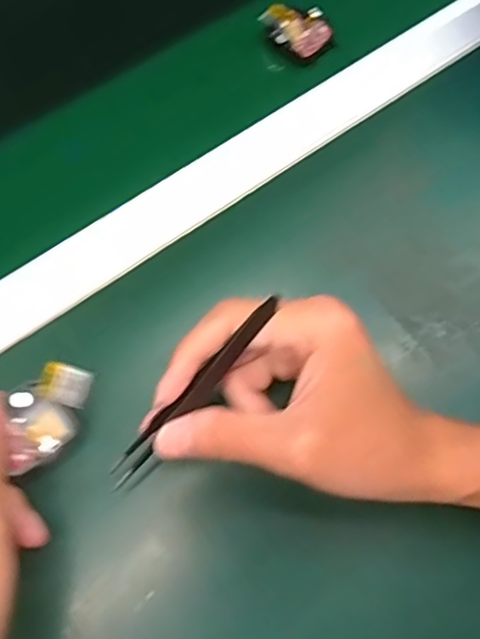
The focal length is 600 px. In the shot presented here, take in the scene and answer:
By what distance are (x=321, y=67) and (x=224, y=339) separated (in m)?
0.265

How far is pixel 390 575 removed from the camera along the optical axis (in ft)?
1.329

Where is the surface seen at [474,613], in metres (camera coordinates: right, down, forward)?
(0.141, 0.176, 0.392)

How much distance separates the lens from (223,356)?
274 millimetres

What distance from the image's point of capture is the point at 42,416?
1.036 feet

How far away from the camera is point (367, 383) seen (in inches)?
10.54

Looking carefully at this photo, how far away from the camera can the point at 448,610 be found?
0.395 m

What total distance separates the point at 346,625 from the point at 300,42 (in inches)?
15.50

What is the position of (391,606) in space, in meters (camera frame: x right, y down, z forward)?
(0.093, 0.176, 0.400)

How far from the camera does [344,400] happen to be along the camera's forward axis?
0.871ft

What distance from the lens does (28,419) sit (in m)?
0.314

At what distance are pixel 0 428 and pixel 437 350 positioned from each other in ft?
0.817

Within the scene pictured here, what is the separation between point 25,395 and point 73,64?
70.2 centimetres

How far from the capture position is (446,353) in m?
0.371

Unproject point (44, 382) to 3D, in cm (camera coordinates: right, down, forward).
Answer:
(-10.0, 3.1, 30.6)

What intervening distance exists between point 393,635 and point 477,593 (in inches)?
2.26

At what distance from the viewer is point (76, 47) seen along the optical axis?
0.845m
